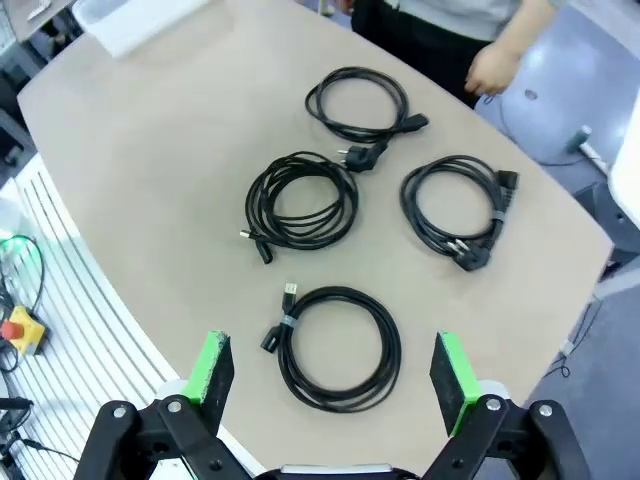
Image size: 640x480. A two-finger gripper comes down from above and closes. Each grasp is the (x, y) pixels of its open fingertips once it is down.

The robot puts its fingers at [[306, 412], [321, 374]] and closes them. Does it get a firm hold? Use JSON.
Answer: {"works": true}

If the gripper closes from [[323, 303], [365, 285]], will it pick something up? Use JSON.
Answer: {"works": false, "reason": "finger_hits_object"}

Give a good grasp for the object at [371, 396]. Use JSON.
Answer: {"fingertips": [[291, 410], [324, 369]]}

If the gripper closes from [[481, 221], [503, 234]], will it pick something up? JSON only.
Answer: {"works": true}

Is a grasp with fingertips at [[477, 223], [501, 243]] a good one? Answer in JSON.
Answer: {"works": true}

